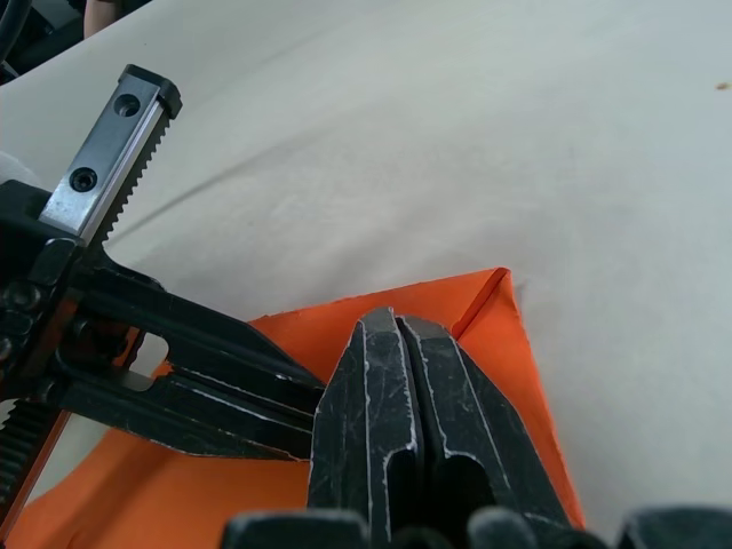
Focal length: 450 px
> Can you tell how far pixel x=92, y=265 is from the camera in cm? A rough figure will do.
11 centimeters
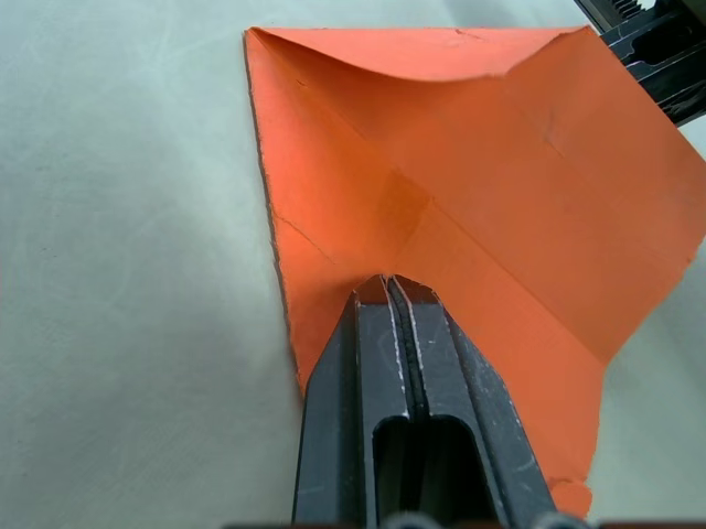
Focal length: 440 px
> Can you tell how far pixel x=242, y=240 is from the camera in cm? A rough figure will do.
9 centimeters
